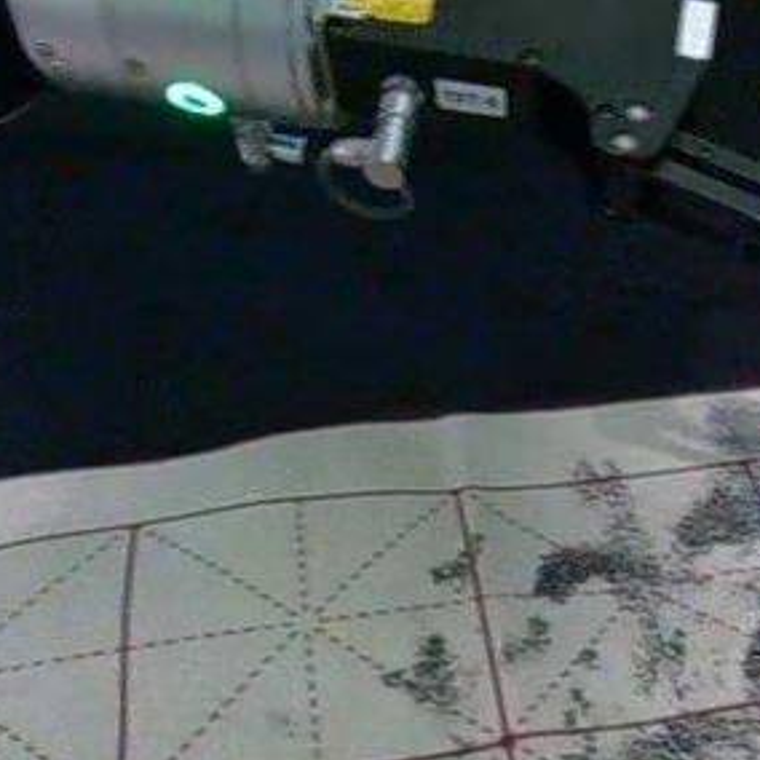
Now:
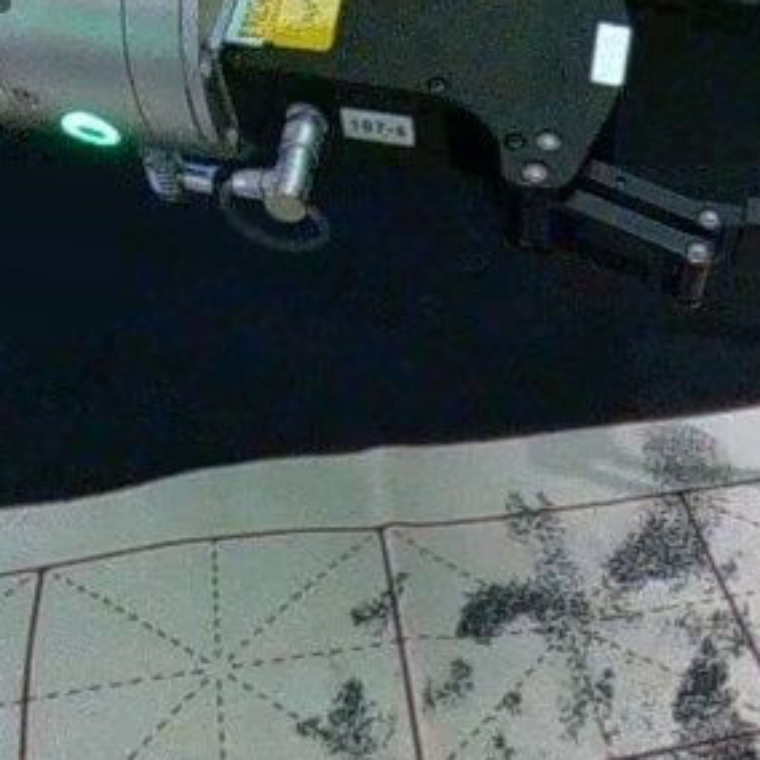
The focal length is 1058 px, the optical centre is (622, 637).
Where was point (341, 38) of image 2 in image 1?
[438, 12]
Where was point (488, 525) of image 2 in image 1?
[559, 491]
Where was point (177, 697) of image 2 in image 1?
[269, 648]
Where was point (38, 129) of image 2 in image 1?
[146, 100]
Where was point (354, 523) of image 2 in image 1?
[432, 486]
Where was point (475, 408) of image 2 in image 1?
[543, 378]
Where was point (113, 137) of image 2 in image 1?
[217, 107]
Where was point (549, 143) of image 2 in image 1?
[639, 114]
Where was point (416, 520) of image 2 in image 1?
[490, 484]
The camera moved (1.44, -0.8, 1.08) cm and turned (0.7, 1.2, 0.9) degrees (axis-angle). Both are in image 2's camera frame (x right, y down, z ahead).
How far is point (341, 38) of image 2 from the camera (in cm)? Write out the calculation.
In image 1: (438, 12)
Lens distortion: too large to triangulate
Depth by eye ≈ 25.1 cm
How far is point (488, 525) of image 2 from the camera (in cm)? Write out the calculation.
In image 1: (559, 491)
Lens distortion: small
With the camera's turn undone = (559, 491) rotated by (-0.7, -1.2, -0.9) degrees = (535, 505)
Shift in x = 535 - 488 = 47 px
Pixels from centre = 535 - 622 = -87 px
Depth = (focal length * move right - pixels from centre * move ahead) / shift = (1058 * 1.44 - (-87) * 1.08) / 47 = (1523.52 - (-93.96)) / 47 = 1617.48 / 47 = 34.4 cm
